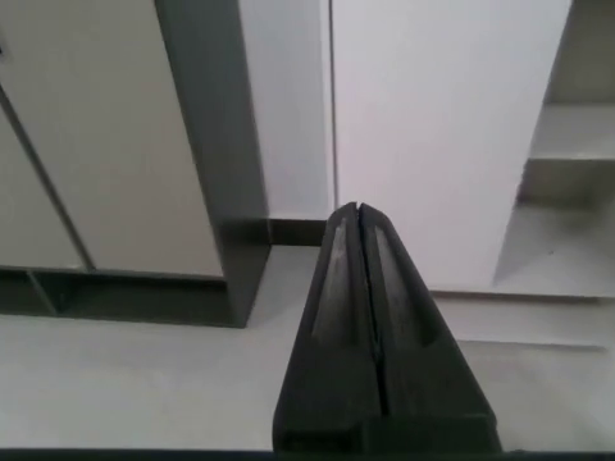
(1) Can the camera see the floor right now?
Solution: yes
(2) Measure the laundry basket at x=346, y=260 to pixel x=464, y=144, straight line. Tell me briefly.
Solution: I don't see any laundry basket in this image.
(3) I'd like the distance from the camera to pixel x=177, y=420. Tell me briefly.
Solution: In camera coordinates, pixel x=177, y=420 has a depth of 59.3 cm.
